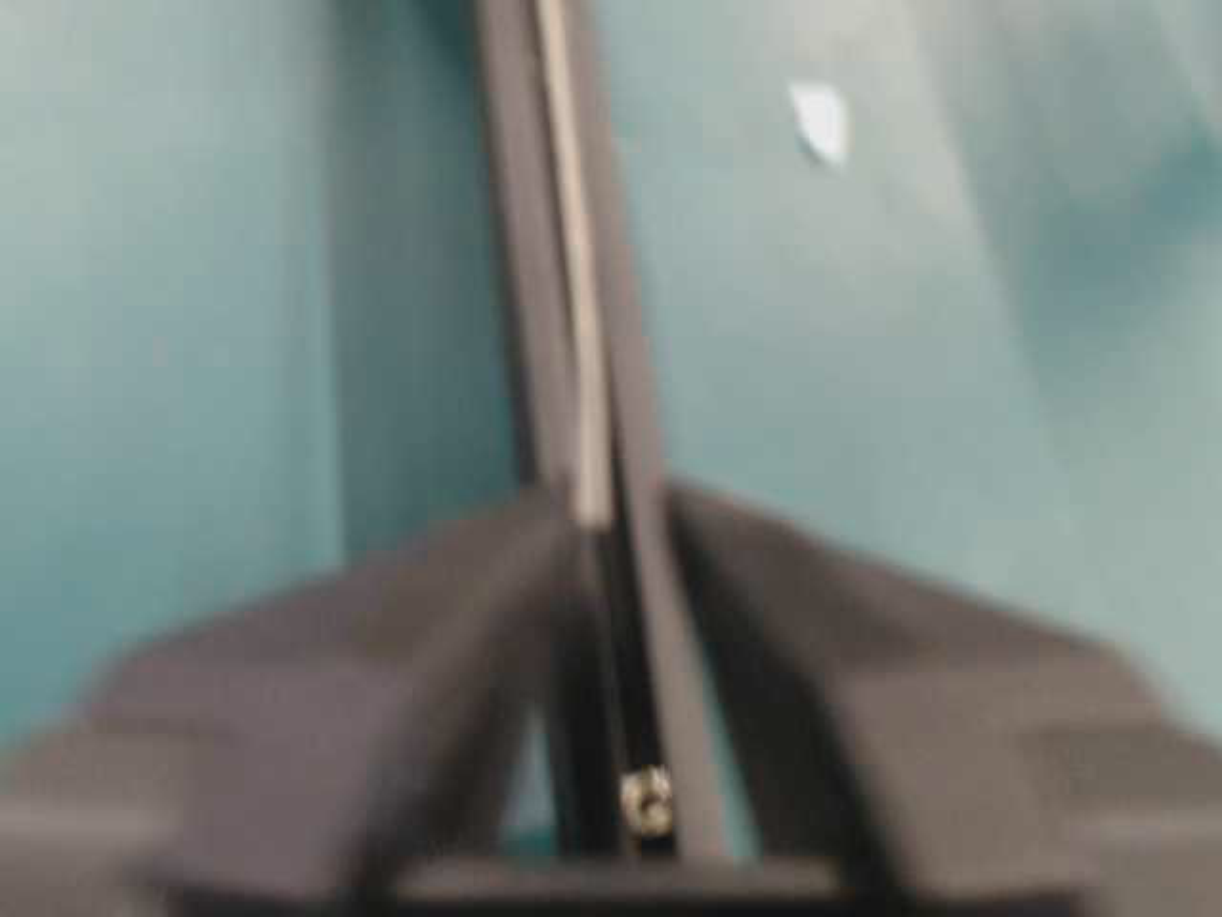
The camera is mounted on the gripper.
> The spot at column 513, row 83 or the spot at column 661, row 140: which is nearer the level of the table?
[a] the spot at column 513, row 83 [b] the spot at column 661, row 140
b
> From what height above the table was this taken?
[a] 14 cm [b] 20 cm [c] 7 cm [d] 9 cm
b
